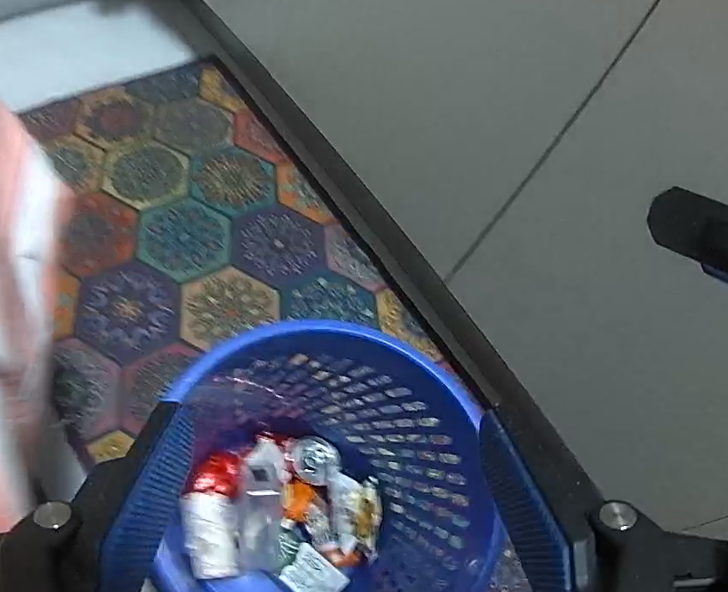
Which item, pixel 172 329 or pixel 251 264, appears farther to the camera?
pixel 251 264

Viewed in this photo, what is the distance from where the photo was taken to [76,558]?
64 millimetres

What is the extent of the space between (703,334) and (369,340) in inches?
11.59

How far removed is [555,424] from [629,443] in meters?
0.10

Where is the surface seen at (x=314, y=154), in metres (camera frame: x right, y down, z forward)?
(-0.072, -0.209, 0.754)

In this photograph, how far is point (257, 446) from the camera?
0.49 meters

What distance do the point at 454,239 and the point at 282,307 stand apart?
234 mm

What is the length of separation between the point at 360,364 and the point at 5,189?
0.942 feet

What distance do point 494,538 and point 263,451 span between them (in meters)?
0.24

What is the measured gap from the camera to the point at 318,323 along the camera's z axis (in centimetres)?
38.0

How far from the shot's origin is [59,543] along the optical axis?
0.210ft

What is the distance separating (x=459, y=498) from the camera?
15.33 inches

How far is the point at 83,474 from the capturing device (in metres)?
0.47

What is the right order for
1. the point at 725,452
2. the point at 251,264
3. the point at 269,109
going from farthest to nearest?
1. the point at 269,109
2. the point at 251,264
3. the point at 725,452

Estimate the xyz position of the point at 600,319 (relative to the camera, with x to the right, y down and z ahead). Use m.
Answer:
(0.231, 0.025, 0.476)

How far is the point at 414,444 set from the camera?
1.465 ft

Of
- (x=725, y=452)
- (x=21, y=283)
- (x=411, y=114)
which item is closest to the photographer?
(x=21, y=283)

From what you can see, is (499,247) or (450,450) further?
(499,247)

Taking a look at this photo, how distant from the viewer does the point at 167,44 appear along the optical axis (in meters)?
0.86

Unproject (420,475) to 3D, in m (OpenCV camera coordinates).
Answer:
(0.051, 0.160, 0.449)

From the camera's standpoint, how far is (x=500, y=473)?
0.323 feet

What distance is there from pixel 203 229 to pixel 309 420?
1.054ft

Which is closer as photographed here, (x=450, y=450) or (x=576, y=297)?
(x=450, y=450)
